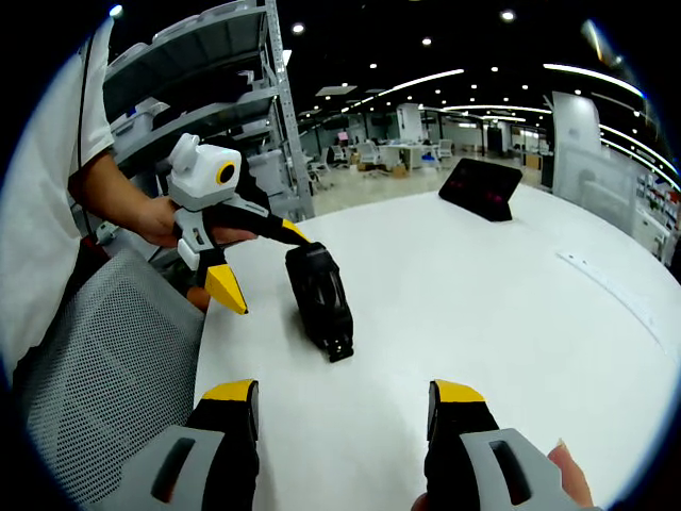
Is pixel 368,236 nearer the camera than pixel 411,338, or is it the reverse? pixel 411,338
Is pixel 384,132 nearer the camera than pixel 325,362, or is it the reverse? pixel 325,362
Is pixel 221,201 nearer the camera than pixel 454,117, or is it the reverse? pixel 221,201
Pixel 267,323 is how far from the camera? 25.9cm
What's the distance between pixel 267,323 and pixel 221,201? 15.7cm
